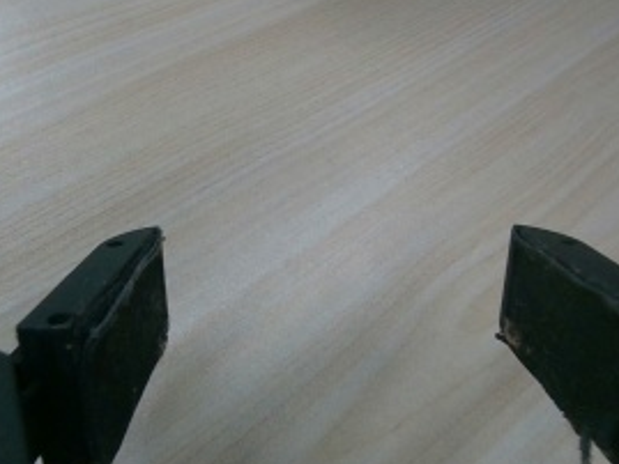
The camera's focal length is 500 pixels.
Estimate depth: the surface at (x=67, y=329).
Estimated at 6.3 centimeters.

Estimate depth: the surface at (x=143, y=405).
Estimated at 11.3 centimeters.

Estimate depth: the surface at (x=1, y=184).
Estimated at 13.6 centimeters.

Estimate depth: the surface at (x=60, y=51).
Estimated at 16.4 centimeters.

Estimate depth: the surface at (x=74, y=244).
Estimated at 13.0 centimeters.

